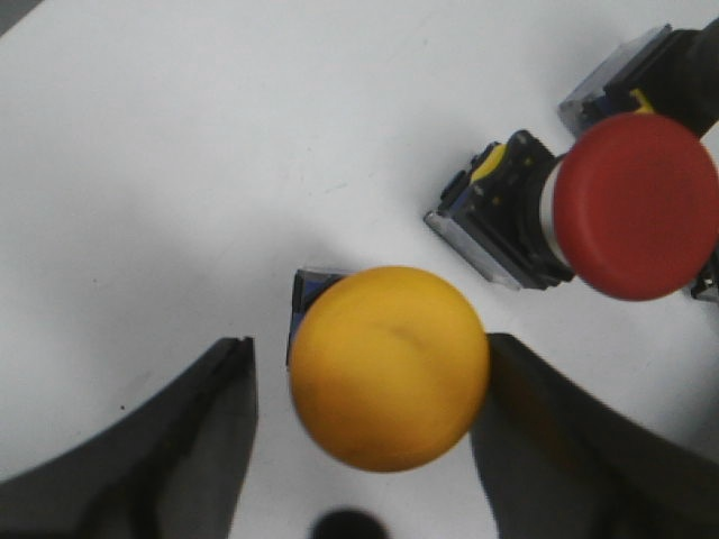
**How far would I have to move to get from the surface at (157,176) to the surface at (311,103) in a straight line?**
~5.1 cm.

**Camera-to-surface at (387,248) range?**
~17.8 cm.

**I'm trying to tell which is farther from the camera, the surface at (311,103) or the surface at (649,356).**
The surface at (649,356).

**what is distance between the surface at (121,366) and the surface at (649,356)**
~17.9 cm.

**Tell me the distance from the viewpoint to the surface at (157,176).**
~16.2 cm.

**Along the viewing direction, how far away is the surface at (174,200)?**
~16.3 cm.

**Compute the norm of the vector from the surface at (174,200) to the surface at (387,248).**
~6.7 cm.

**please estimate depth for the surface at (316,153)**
~17.3 cm.

